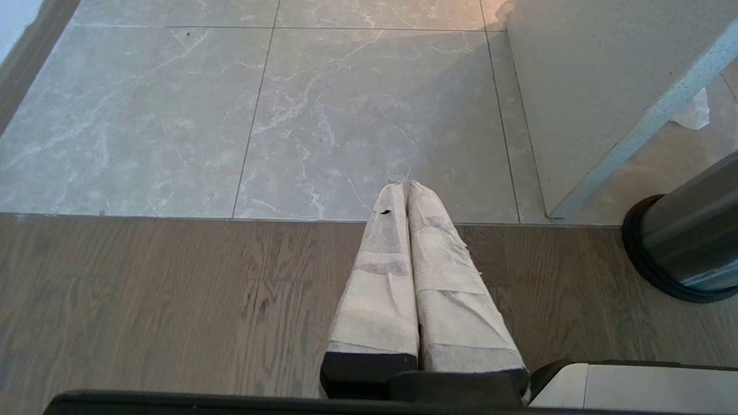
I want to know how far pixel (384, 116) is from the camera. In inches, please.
about 36.6 in
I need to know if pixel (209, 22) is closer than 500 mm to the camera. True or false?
false
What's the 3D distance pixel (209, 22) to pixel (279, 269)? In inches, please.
about 31.6 in
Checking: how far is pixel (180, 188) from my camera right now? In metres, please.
about 0.830 m
